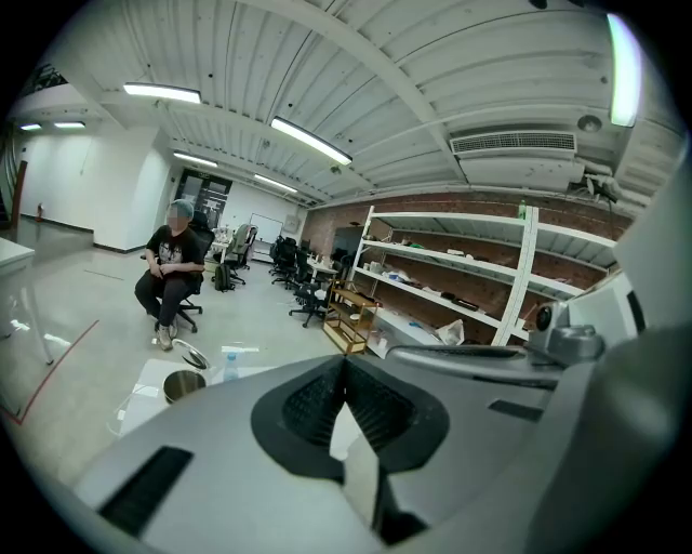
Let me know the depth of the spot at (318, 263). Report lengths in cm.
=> Close to 404.9 centimeters.
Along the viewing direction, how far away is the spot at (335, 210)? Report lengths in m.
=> The spot at (335, 210) sits about 4.397 meters away.
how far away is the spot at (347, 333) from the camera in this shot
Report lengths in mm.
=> Looks like 2246 millimeters.
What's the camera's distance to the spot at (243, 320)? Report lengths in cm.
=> Approximately 180.2 centimeters.
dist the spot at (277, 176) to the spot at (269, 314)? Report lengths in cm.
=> Roughly 370.7 centimeters.
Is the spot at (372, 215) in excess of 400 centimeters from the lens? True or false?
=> False
